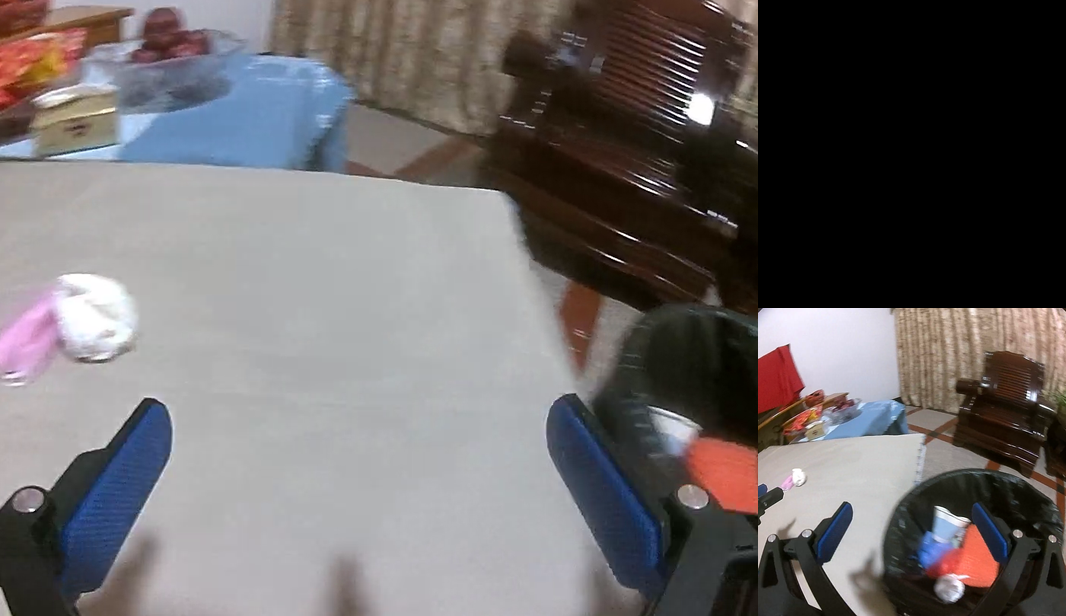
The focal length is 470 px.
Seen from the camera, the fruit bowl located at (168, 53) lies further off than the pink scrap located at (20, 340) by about 34.9 cm.
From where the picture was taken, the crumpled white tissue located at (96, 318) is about 26.5 cm away.
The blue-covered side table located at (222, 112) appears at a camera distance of 63.5 cm.
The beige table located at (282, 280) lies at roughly 37.3 cm from the camera.
